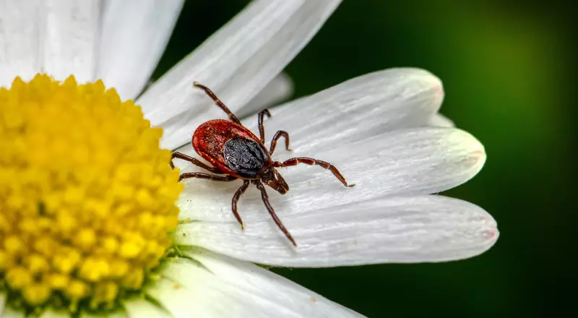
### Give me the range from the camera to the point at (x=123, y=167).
Estimated at 3.5cm.

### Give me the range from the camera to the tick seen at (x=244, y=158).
Estimated at 4.0cm.

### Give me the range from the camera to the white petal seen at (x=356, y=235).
Estimated at 3.6cm.

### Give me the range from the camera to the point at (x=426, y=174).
Estimated at 3.8cm.

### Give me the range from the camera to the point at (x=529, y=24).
Estimated at 5.0cm.

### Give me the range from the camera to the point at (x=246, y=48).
Estimated at 4.0cm.

